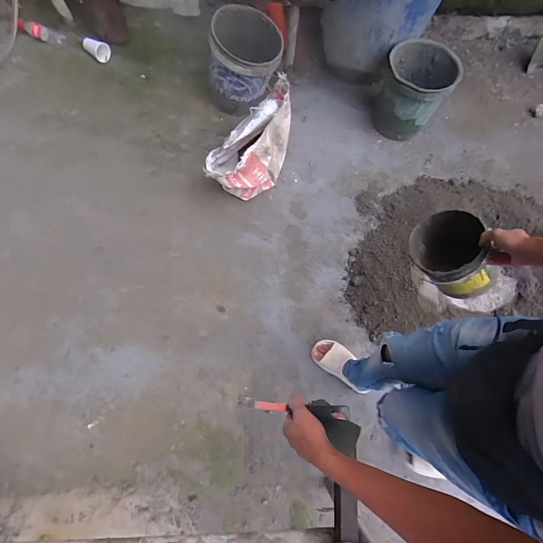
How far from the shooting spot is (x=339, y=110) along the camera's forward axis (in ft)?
5.319

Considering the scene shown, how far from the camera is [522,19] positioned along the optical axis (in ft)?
5.129

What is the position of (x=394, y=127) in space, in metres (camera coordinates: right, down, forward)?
(0.573, -0.671, 1.521)

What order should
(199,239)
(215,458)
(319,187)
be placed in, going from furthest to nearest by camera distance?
(319,187), (199,239), (215,458)

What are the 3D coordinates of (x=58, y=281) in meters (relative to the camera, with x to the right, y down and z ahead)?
(-0.775, 0.036, 1.186)

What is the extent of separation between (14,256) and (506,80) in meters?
2.295

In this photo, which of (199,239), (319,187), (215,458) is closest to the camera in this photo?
(215,458)

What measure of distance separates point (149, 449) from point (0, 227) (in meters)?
0.960

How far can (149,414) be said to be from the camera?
3.719 feet

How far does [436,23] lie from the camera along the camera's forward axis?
162.5 centimetres

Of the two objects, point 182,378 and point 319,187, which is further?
point 319,187

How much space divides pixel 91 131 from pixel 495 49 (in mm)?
1929

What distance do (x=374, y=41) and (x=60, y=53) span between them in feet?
4.398

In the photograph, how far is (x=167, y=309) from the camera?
1240 mm

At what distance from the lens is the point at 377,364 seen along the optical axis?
884 mm

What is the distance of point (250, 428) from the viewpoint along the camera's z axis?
1.189 meters

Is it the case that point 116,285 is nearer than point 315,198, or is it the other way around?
point 116,285

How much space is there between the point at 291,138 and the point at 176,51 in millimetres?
726

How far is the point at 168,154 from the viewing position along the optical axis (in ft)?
4.665

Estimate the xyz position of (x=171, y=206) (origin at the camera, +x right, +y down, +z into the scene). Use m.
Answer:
(-0.407, -0.266, 1.329)

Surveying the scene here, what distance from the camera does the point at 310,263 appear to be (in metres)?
1.402

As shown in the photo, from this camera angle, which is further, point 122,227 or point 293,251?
point 293,251

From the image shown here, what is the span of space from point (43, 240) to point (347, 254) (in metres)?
1.177
